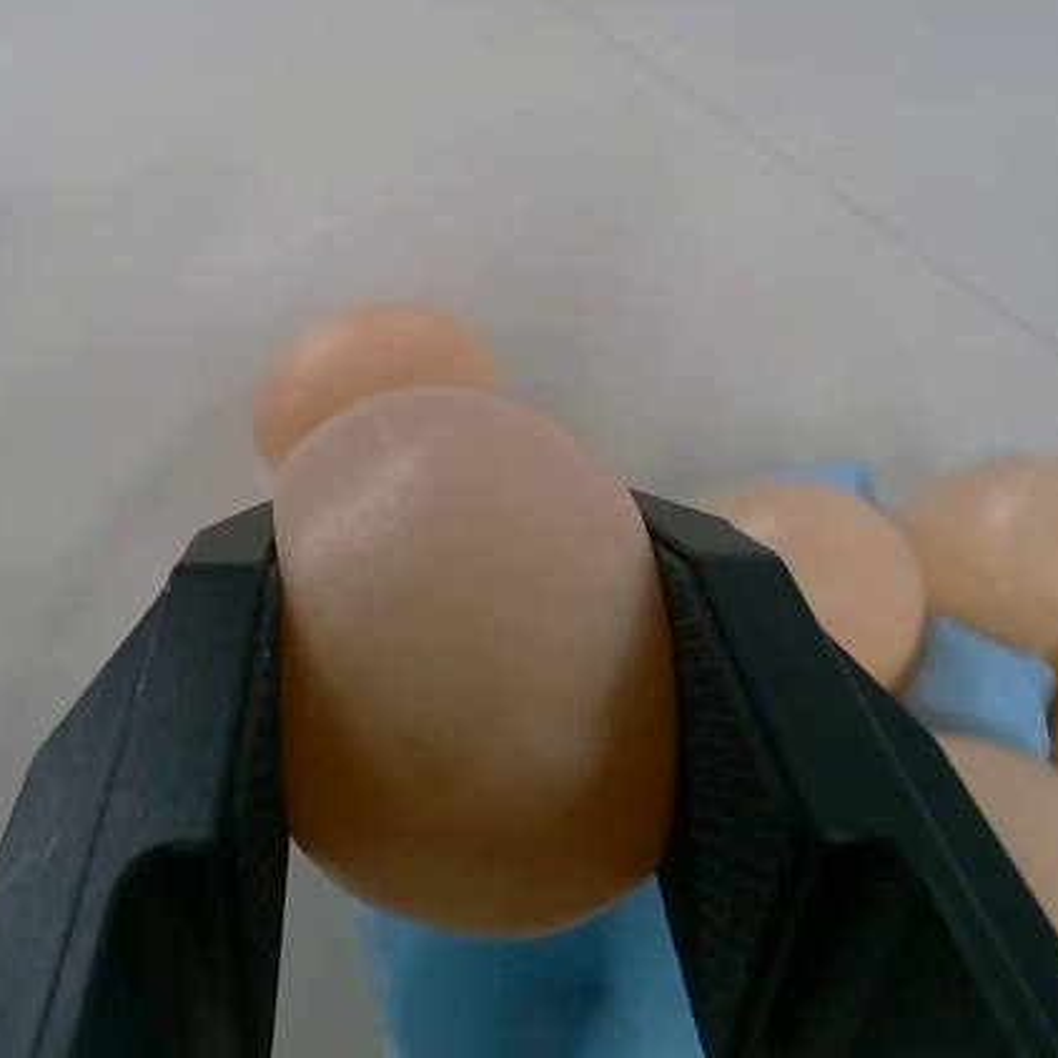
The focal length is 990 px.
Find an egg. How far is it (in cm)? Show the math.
Pixel: (477, 675)
Endpoints: (467, 393), (486, 937)
Span in the image = sqrt((486 - 467)^2 + (937 - 393)^2) = 544 px
True span ≈ 4.3 cm
Depth = focal length * true span / span in the image = 990 * 4.3 / 544 = 7.8 cm
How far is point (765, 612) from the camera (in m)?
0.071
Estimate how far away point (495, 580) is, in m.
0.073
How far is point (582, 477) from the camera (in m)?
0.081
